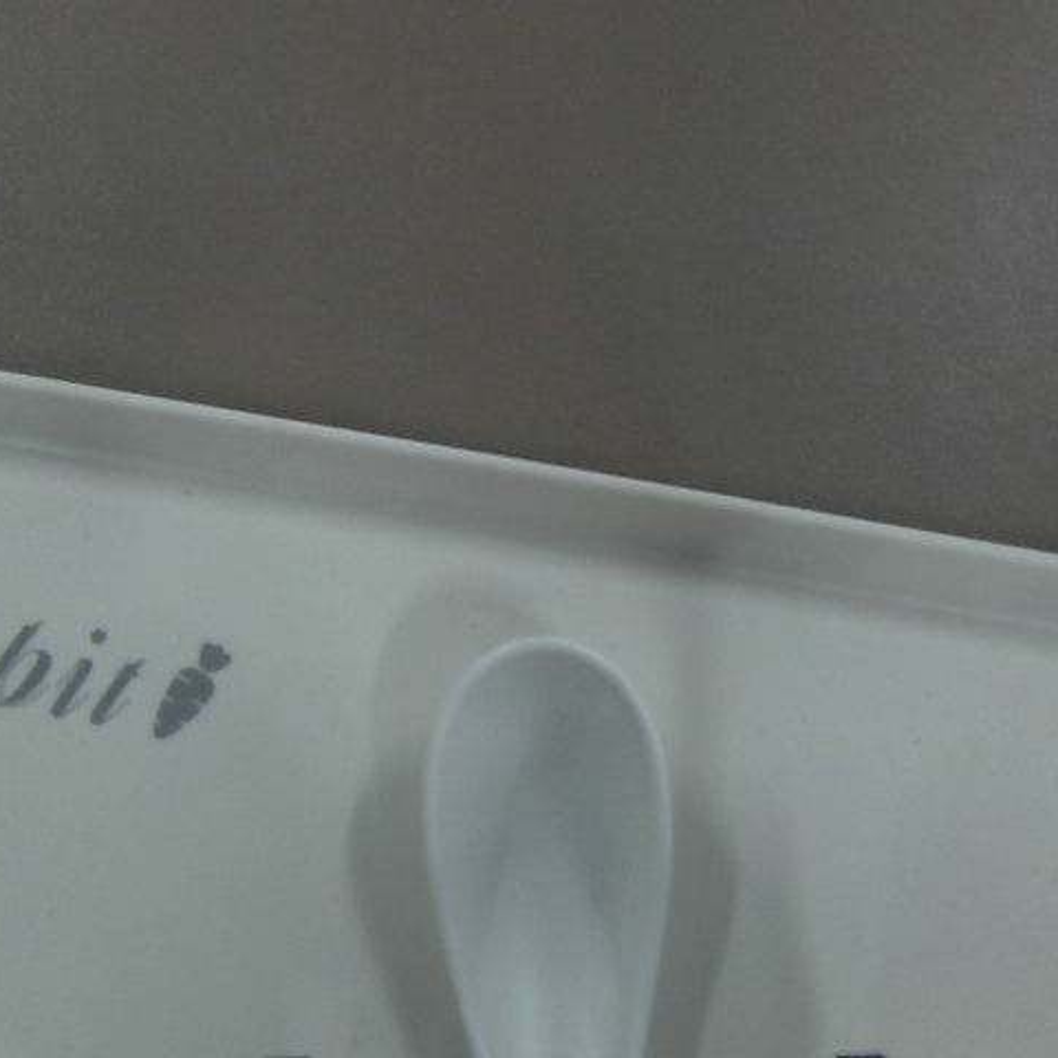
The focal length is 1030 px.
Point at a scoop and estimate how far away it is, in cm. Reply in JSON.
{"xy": [545, 776], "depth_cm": 15.9}
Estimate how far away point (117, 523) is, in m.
0.18
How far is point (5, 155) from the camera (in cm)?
19.9
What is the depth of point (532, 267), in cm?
19.5
